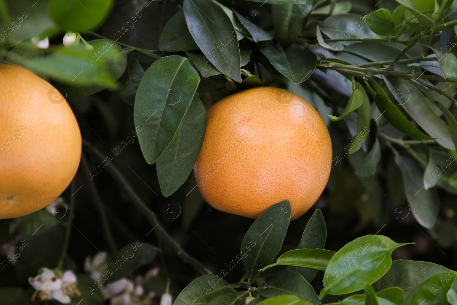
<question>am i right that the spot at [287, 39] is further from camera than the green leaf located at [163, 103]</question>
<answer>Yes</answer>
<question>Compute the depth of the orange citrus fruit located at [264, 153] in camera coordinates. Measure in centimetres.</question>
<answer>Close to 33.6 cm.</answer>
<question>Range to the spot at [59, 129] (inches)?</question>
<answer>Close to 11.9 in.</answer>
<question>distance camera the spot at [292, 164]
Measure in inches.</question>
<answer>13.3 in or so.</answer>
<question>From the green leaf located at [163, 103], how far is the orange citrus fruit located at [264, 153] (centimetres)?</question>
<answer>It's about 8.5 cm.</answer>
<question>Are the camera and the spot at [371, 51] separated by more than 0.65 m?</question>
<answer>No</answer>
